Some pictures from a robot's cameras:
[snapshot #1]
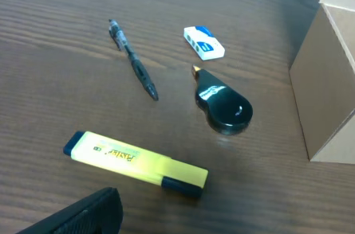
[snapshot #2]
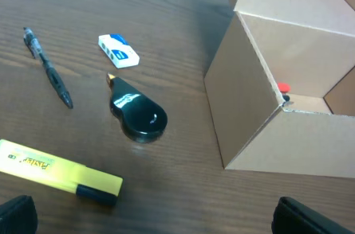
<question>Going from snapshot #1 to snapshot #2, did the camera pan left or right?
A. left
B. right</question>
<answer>B. right</answer>
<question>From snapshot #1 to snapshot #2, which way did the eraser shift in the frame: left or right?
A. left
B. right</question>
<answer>A. left</answer>
